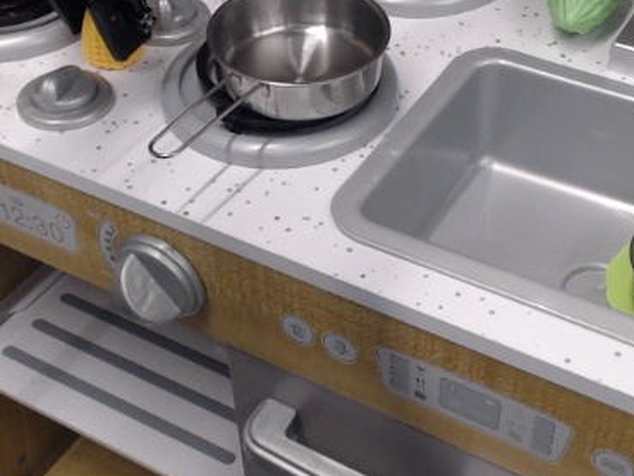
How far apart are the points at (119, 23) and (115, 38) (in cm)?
1.1
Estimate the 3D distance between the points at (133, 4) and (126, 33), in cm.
4.3
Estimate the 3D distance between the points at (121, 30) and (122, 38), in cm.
0.7
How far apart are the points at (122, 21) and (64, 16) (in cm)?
6.1
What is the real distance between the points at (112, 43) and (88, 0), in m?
0.052
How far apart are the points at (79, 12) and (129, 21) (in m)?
0.070
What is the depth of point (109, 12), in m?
0.561
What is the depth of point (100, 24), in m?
0.576
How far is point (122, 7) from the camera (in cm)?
56.6
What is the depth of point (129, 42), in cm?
60.1
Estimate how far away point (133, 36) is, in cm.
60.0
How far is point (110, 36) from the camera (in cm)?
58.0
